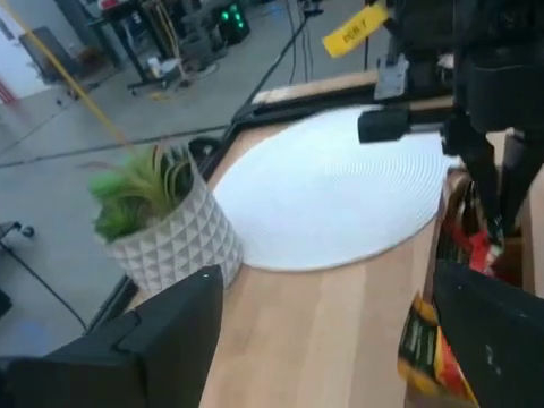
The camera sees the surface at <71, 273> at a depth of 2270 millimetres.
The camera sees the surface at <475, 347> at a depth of 82 millimetres.
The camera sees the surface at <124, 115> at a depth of 4484 millimetres.
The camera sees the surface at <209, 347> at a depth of 92 millimetres.
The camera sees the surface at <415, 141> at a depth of 535 millimetres.
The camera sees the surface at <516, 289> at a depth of 79 millimetres.
